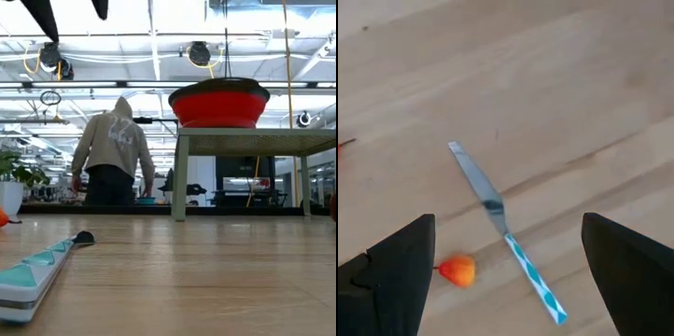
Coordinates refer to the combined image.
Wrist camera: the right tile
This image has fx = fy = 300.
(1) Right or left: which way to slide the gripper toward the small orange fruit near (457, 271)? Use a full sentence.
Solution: To line up with the small orange fruit near (457, 271), the gripper must shift left.
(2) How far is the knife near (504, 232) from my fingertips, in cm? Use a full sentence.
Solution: Right now, the knife near (504, 232) is 20.1 cm from the gripper tips.
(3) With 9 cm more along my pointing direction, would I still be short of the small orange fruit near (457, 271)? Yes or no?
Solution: yes
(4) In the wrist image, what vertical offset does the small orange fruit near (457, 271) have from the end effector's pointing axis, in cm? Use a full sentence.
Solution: According to the wrist camera, the small orange fruit near (457, 271) sits relative to the claw's center line at 13.2 cm down.
